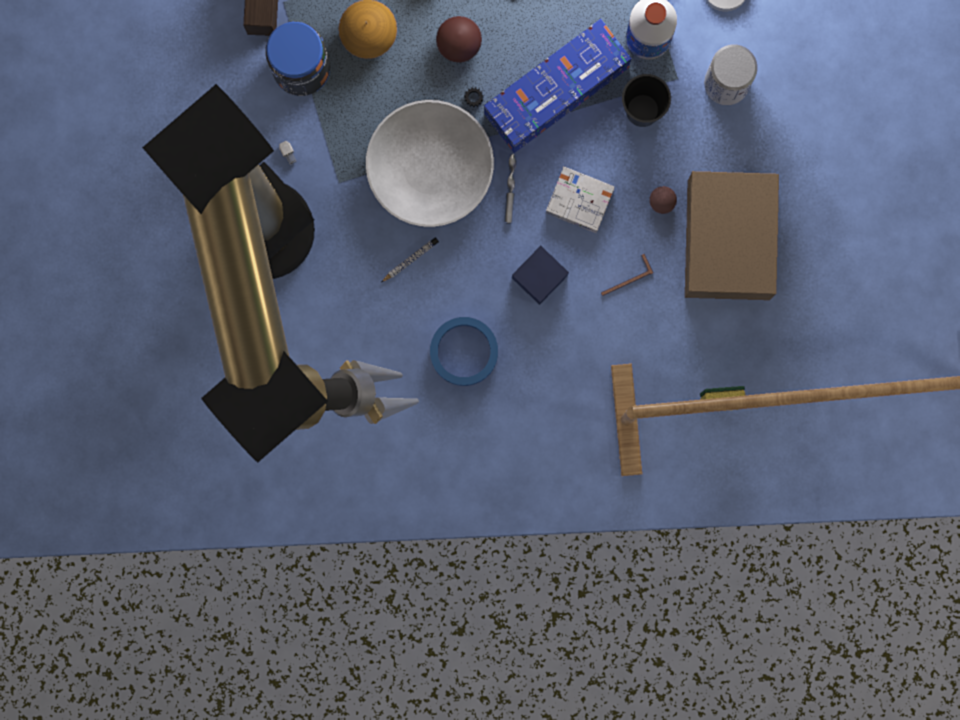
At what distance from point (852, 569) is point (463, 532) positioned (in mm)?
1109

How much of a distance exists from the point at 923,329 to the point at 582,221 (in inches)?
20.33

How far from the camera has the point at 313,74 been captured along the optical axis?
3.62m

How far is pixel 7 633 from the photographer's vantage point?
4.55 metres

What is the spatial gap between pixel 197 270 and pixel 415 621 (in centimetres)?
106.0

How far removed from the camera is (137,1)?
3.76 meters

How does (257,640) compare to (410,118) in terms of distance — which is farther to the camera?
(257,640)

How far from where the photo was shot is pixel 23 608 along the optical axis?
4.56 metres

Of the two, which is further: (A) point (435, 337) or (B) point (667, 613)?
(B) point (667, 613)

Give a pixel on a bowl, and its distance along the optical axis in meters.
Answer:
(429, 163), 3.729 meters

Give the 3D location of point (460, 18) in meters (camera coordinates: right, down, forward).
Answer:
(-0.028, -0.491, 3.696)

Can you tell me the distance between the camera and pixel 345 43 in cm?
369.4

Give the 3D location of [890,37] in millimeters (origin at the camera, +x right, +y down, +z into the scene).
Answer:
(598, -470, 3746)

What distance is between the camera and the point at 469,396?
12.158 ft

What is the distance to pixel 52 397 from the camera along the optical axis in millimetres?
3709

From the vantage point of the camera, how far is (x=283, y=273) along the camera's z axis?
3.69 metres

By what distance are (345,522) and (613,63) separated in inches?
29.95
